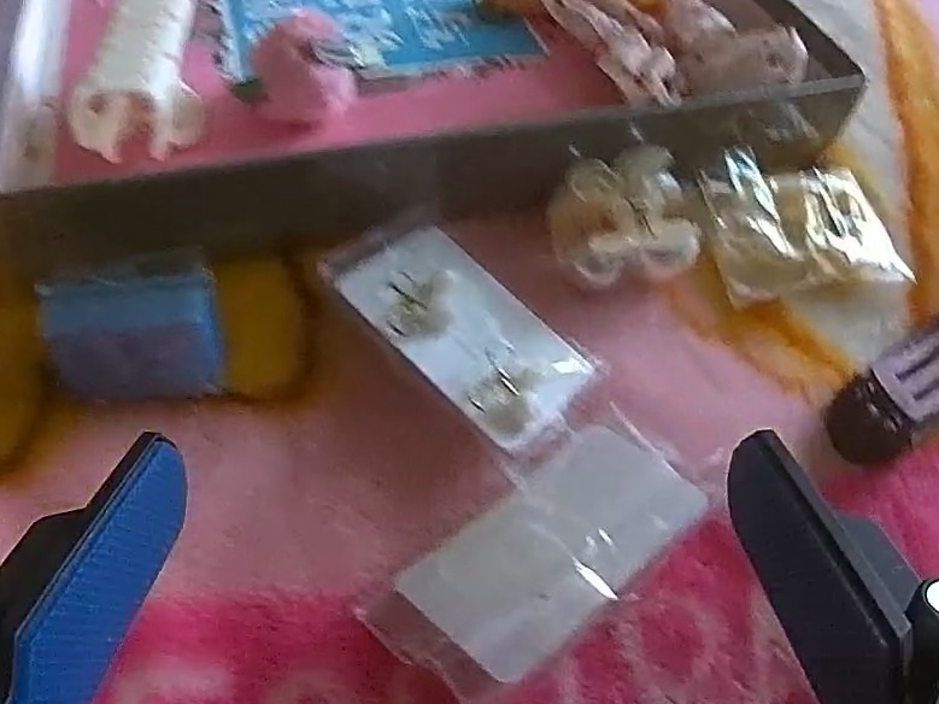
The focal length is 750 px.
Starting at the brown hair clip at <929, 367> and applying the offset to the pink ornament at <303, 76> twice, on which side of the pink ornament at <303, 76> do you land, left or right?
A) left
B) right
A
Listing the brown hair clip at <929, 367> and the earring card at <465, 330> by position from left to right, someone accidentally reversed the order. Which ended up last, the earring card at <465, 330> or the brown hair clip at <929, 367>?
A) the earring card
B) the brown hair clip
A
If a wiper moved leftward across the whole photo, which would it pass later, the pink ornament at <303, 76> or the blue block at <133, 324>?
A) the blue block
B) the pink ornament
A
